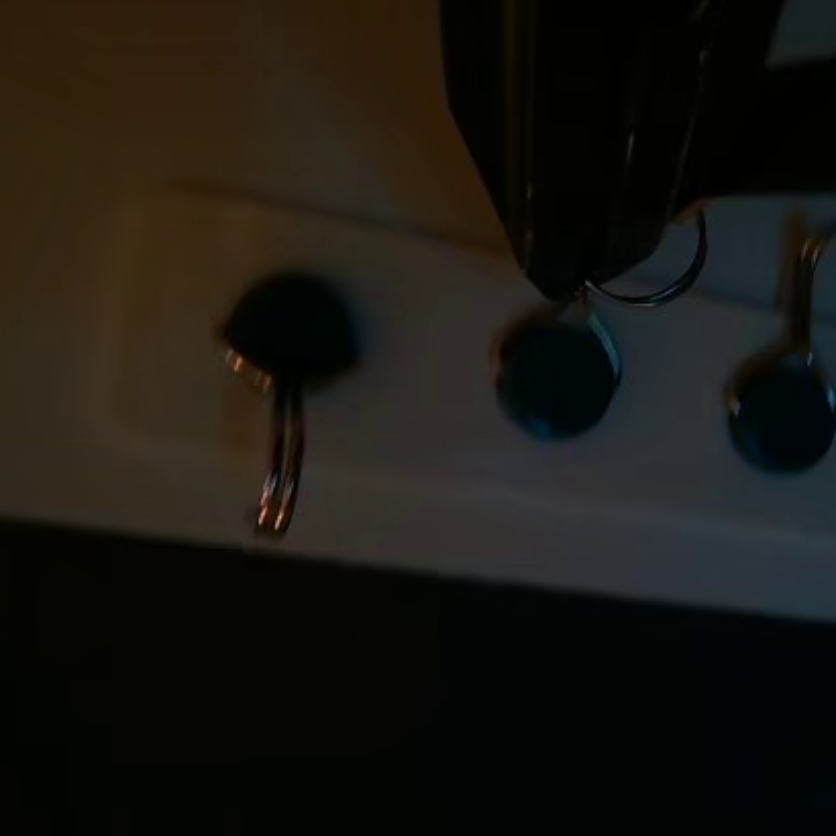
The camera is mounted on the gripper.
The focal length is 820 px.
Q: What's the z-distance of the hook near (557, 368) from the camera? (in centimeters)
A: Depth: 14.6 cm.
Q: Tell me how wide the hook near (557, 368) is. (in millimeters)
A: It's about 23 mm across.
